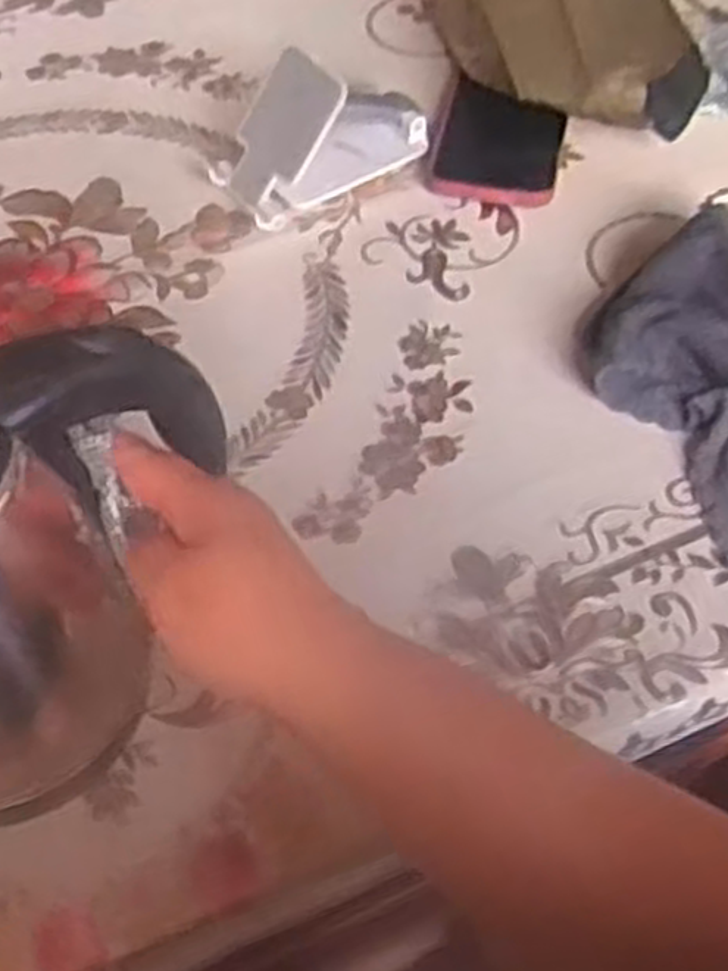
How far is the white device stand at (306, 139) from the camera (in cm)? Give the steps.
Edges: (347, 84), (257, 228)
Physical span ≈ 10.7 cm
Span in the image = √((347 − 257)² + (228 − 84)²) = 170 px
Focal length ≈ 1140 px
Depth = focal length × physical span ÷ span in the image = 1140 × 10.7 ÷ 170 = 71.8 cm
